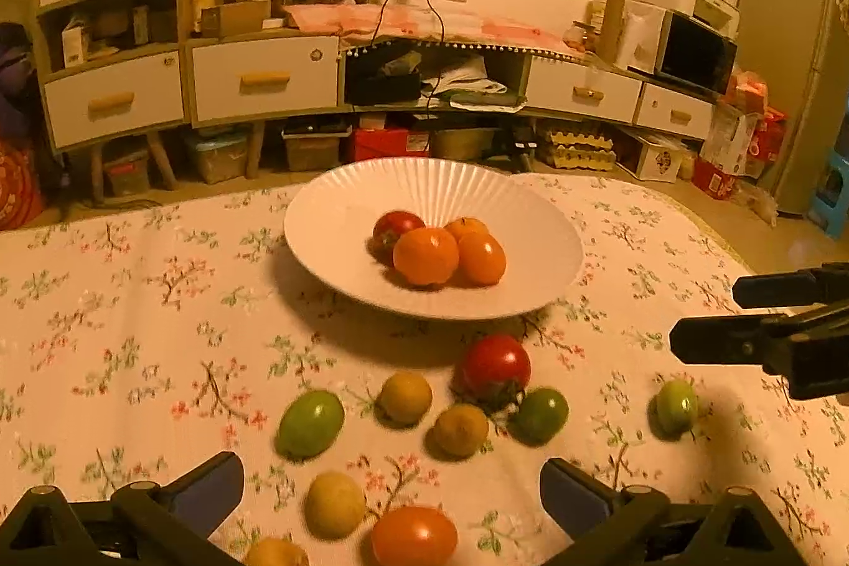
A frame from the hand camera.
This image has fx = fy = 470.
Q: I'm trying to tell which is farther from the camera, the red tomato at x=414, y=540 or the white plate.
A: the white plate
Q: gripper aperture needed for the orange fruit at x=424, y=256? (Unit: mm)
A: 42 mm
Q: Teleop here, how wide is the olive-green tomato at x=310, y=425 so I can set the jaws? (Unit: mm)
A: 27 mm
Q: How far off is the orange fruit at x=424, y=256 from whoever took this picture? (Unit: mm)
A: 285 mm
